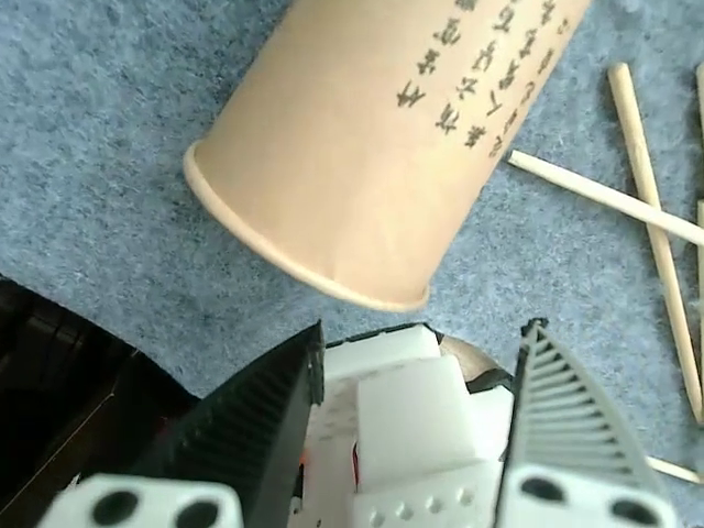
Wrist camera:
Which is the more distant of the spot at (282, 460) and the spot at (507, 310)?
the spot at (507, 310)
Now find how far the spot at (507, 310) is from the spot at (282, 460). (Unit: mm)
approx. 127 millimetres
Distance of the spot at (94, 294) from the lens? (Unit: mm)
approx. 194 millimetres
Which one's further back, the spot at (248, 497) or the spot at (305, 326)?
the spot at (305, 326)
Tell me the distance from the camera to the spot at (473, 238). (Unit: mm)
approx. 179 millimetres
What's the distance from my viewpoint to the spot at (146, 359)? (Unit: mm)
approx. 217 millimetres
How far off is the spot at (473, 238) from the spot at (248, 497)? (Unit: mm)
approx. 125 millimetres
